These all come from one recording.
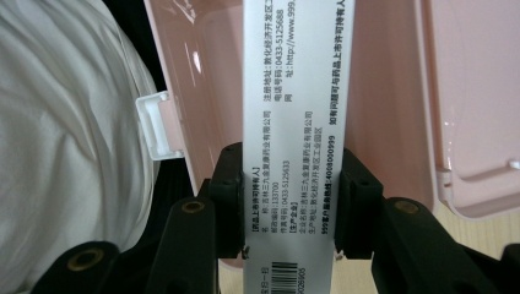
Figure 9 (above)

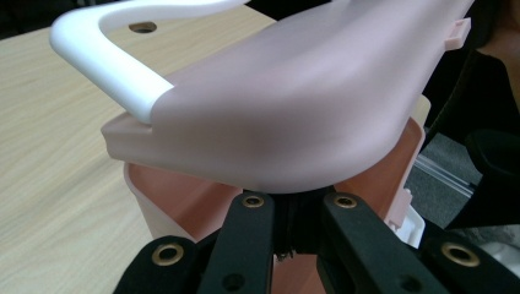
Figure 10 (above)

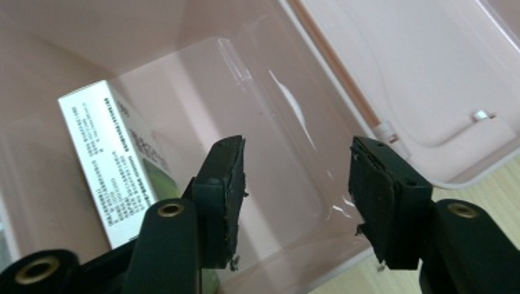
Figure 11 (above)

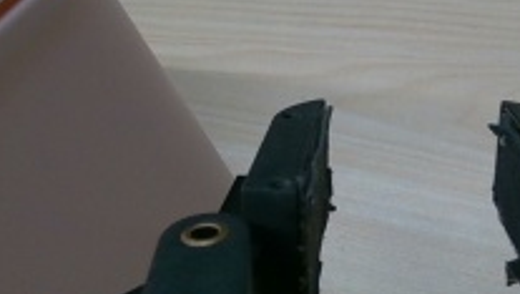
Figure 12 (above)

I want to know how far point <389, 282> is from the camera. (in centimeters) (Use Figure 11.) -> 24.0 centimetres.
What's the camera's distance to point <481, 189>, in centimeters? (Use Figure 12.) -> 19.5 centimetres.
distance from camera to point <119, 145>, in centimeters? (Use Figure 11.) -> 16.5 centimetres.
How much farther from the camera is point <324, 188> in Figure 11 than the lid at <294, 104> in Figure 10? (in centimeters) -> 18.5 centimetres.
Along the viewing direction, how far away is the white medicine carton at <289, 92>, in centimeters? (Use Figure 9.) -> 7.7 centimetres.
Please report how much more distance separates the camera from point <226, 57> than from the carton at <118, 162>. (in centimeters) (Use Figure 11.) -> 12.5 centimetres.
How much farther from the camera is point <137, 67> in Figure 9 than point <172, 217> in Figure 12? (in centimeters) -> 15.6 centimetres.
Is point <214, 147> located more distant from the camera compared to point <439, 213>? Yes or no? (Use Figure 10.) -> No.
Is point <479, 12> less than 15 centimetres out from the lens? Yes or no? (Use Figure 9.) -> No.
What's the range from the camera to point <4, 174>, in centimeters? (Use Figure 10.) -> 27.6 centimetres.
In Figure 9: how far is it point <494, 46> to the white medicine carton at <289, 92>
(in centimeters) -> 21.2 centimetres.
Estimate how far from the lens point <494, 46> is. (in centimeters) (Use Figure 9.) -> 19.6 centimetres.
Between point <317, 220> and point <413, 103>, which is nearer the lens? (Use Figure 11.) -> Point <413, 103>.
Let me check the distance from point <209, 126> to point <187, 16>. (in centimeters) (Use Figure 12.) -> 9.5 centimetres.
